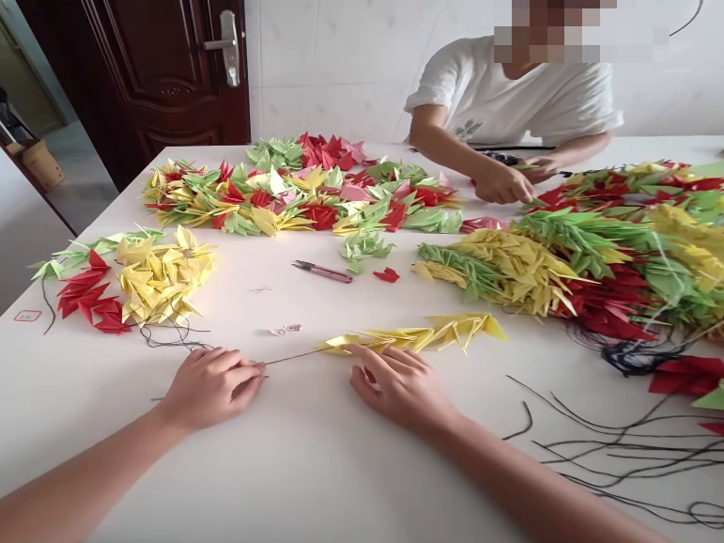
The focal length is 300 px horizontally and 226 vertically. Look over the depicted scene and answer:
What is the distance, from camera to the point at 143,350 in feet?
1.07

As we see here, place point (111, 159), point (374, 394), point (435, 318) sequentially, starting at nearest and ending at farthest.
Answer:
point (374, 394) → point (435, 318) → point (111, 159)

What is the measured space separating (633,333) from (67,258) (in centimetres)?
85.7

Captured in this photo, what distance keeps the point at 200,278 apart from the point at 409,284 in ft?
1.10

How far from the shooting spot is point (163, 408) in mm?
254

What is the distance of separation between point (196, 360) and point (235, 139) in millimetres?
1849

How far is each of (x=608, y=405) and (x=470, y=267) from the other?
246mm

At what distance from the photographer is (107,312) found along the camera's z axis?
337mm

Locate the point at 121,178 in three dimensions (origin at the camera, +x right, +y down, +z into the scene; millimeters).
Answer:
(-1582, -864, 1609)

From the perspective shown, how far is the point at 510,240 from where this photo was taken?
0.52 meters

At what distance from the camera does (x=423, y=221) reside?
685 mm

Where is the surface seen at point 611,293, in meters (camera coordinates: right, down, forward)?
(0.292, 0.038, 0.527)

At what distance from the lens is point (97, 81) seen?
3.717 feet

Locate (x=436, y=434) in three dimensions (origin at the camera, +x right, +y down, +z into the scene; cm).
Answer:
(6.4, 20.8, 33.1)

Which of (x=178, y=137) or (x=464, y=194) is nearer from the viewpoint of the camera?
(x=464, y=194)

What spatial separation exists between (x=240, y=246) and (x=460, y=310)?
377mm

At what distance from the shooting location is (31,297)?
13.30 inches

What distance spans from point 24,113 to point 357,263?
4641mm

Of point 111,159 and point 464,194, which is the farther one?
point 111,159

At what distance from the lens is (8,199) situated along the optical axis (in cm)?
68.2

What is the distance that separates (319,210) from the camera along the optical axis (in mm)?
605

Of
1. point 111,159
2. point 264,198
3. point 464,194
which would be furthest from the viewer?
point 111,159

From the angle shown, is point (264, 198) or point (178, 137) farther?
point (178, 137)
